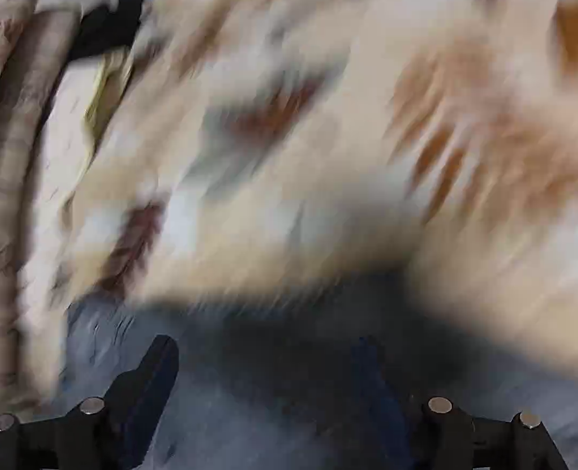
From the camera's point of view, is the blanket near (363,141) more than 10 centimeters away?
Yes.

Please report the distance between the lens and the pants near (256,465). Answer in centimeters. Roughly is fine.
Around 13 centimeters.

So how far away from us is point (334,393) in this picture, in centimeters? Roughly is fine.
Around 14 centimeters.

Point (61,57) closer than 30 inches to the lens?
Yes.

